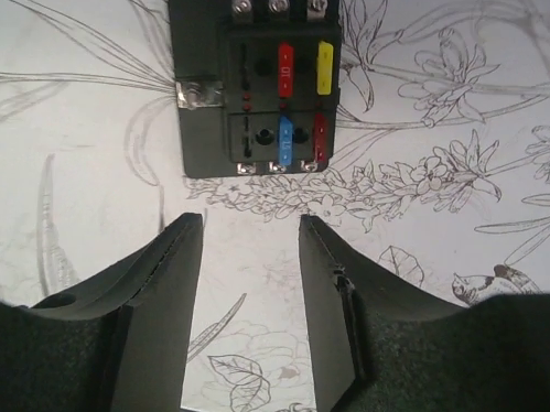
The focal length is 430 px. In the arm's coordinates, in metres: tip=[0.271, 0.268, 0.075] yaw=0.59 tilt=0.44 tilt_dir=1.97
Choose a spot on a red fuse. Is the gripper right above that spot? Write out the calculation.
Red fuse: pixel (287, 51)
Where the gripper would land: (235, 166)
Error right in the picture: about 0.020 m
Error up in the picture: about 0.052 m
Picture right, in the arm's axes = (cos(yaw), sin(yaw)) = (cos(0.59), sin(0.59)) = (0.831, 0.556)
Picture up, in the arm's axes = (-sin(yaw), cos(yaw)) = (-0.556, 0.831)
Move = error right * picture right + error up * picture up = 0.020 * (0.831, 0.556) + 0.052 * (-0.556, 0.831) = (-0.012, 0.054) m
New position = tip + move = (0.271, 0.268) + (-0.012, 0.054) = (0.259, 0.322) m
Distance to move = sqrt((-0.012)^2 + 0.054^2) = 0.055 m
Lined up (within 0.02 m)? 0.055 >= 0.02, so no
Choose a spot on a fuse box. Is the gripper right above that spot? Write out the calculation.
Fuse box: pixel (255, 49)
Where the gripper would land: (235, 166)
Error right in the picture: about 0.009 m
Error up in the picture: about 0.051 m
Picture right, in the arm's axes = (cos(yaw), sin(yaw)) = (cos(0.59), sin(0.59)) = (0.831, 0.556)
Picture up, in the arm's axes = (-sin(yaw), cos(yaw)) = (-0.556, 0.831)
Move = error right * picture right + error up * picture up = 0.009 * (0.831, 0.556) + 0.051 * (-0.556, 0.831) = (-0.021, 0.047) m
New position = tip + move = (0.271, 0.268) + (-0.021, 0.047) = (0.250, 0.315) m
Distance to move = sqrt((-0.021)^2 + 0.047^2) = 0.051 m
Lined up (within 0.02 m)? 0.051 >= 0.02, so no
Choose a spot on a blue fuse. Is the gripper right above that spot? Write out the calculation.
Blue fuse: pixel (287, 126)
Where the gripper would land: (235, 166)
Error right in the picture: about 0.020 m
Error up in the picture: about 0.021 m
Picture right, in the arm's axes = (cos(yaw), sin(yaw)) = (cos(0.59), sin(0.59)) = (0.831, 0.556)
Picture up, in the arm's axes = (-sin(yaw), cos(yaw)) = (-0.556, 0.831)
Move = error right * picture right + error up * picture up = 0.020 * (0.831, 0.556) + 0.021 * (-0.556, 0.831) = (0.005, 0.029) m
New position = tip + move = (0.271, 0.268) + (0.005, 0.029) = (0.276, 0.297) m
Distance to move = sqrt(0.005^2 + 0.029^2) = 0.029 m
Lined up (within 0.02 m)? 0.029 >= 0.02, so no
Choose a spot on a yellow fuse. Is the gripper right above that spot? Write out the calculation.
Yellow fuse: pixel (325, 54)
Where the gripper would land: (235, 166)
Error right in the picture: about 0.035 m
Error up in the picture: about 0.050 m
Picture right, in the arm's axes = (cos(yaw), sin(yaw)) = (cos(0.59), sin(0.59)) = (0.831, 0.556)
Picture up, in the arm's axes = (-sin(yaw), cos(yaw)) = (-0.556, 0.831)
Move = error right * picture right + error up * picture up = 0.035 * (0.831, 0.556) + 0.050 * (-0.556, 0.831) = (0.001, 0.061) m
New position = tip + move = (0.271, 0.268) + (0.001, 0.061) = (0.272, 0.329) m
Distance to move = sqrt(0.001^2 + 0.061^2) = 0.061 m
Lined up (within 0.02 m)? 0.061 >= 0.02, so no
